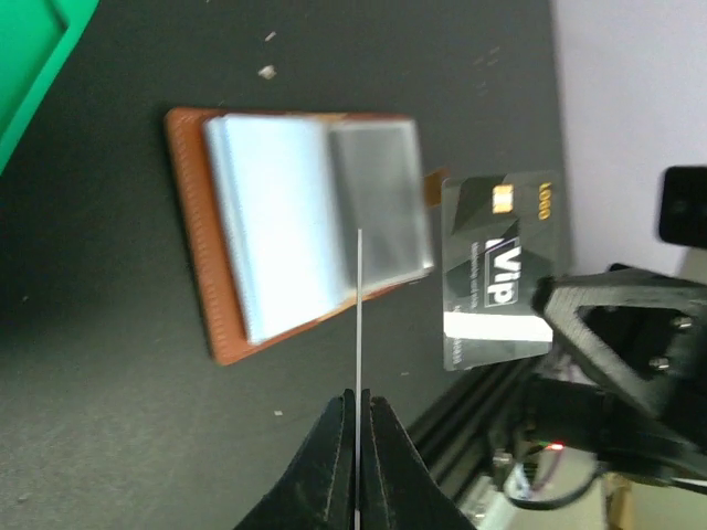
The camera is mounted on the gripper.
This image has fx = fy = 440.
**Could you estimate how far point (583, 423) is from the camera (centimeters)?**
38.6

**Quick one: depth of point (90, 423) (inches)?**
5.7

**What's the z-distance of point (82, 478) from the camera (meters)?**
0.144

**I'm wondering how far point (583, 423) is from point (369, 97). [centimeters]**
33.6

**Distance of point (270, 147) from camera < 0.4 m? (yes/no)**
yes

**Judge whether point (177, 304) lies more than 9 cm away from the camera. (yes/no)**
yes

